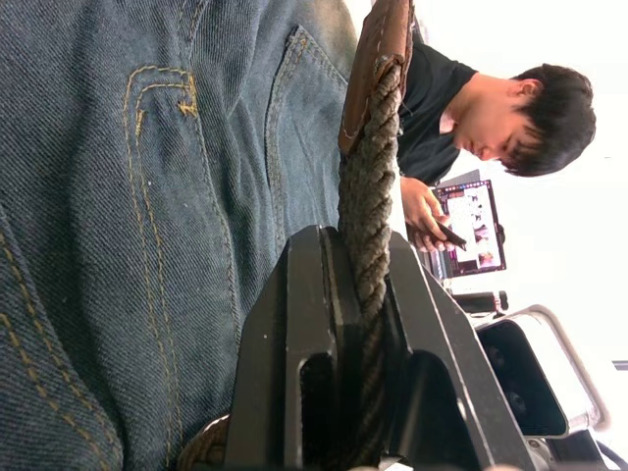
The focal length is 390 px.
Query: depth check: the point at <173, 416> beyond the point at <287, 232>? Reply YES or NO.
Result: NO.
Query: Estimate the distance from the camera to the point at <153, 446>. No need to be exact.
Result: Roughly 11 centimeters.
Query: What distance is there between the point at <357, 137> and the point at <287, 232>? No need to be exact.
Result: Roughly 15 centimeters.
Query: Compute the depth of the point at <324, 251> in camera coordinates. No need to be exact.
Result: Roughly 7 centimeters.
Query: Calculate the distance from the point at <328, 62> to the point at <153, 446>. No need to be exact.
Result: Roughly 23 centimeters.
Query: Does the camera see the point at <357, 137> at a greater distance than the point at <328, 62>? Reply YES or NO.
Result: NO.
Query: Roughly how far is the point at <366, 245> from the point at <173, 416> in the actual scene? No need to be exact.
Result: Roughly 9 centimeters.
